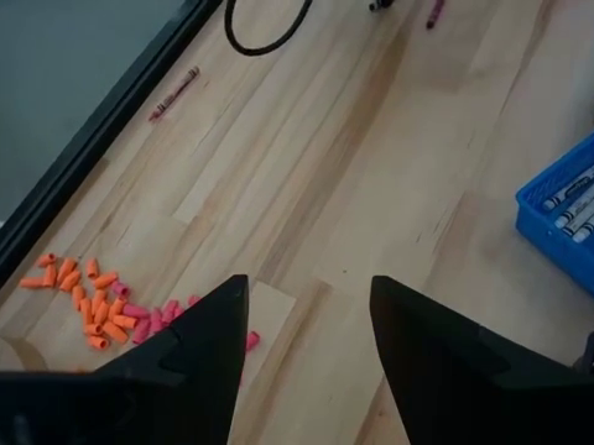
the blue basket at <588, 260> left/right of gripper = Right
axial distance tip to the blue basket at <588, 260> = 0.163 m
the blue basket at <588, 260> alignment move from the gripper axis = Right by 0.213 m / down by 0.065 m
